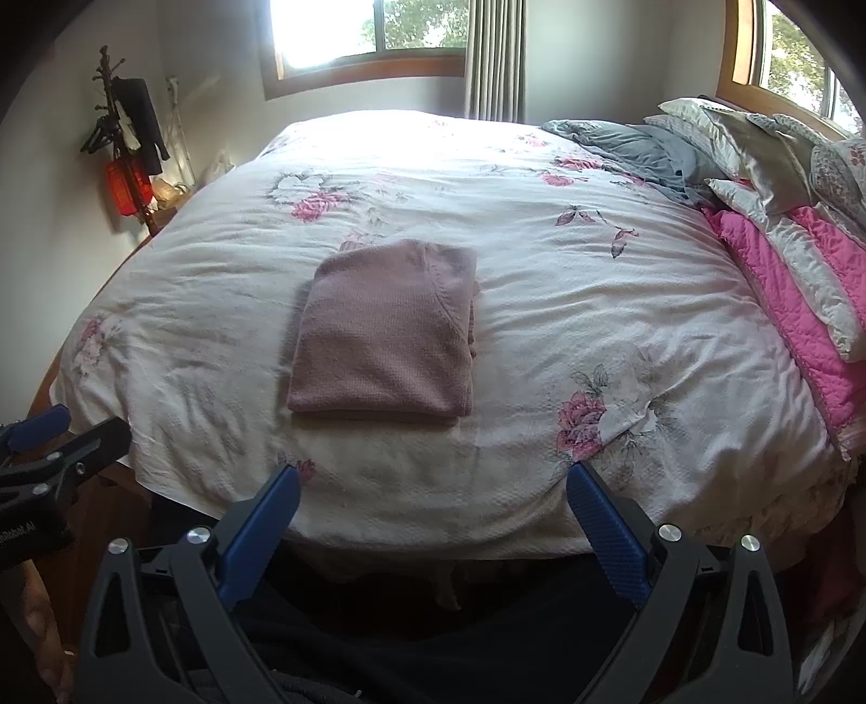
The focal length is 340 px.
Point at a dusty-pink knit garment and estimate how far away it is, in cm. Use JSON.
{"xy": [386, 324], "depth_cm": 38.9}
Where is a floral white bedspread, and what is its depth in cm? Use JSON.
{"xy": [627, 345], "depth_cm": 40.7}
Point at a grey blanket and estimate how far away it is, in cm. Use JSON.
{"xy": [677, 169], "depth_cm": 68.9}
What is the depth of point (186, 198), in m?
1.766
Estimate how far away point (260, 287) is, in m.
0.453
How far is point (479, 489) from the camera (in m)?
0.341
